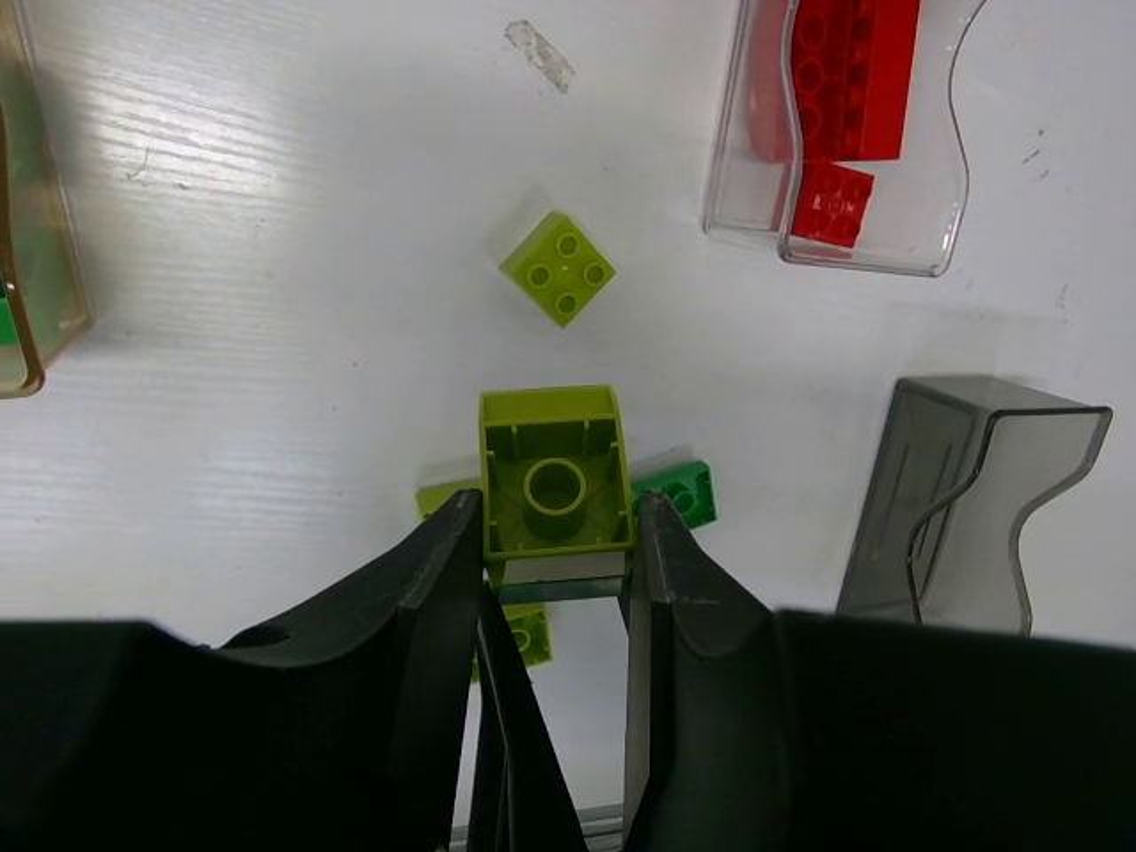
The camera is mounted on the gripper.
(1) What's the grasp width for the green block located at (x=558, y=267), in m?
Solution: ~0.035 metres.
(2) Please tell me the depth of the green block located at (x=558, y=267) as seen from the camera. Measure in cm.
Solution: ~27.0 centimetres.
